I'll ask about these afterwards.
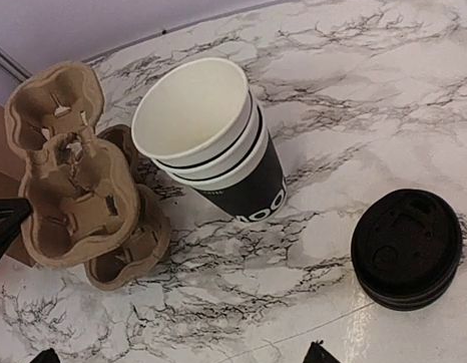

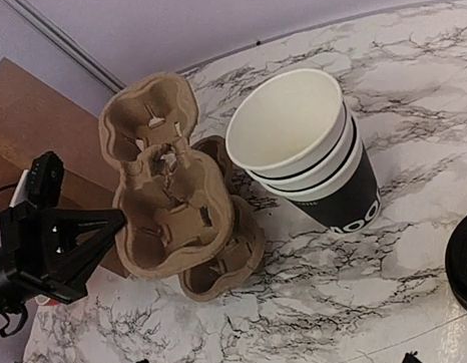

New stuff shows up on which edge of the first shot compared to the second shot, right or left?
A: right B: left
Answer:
A
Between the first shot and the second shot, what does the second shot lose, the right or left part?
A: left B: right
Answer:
B
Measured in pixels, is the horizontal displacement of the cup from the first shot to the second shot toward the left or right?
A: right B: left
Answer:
A
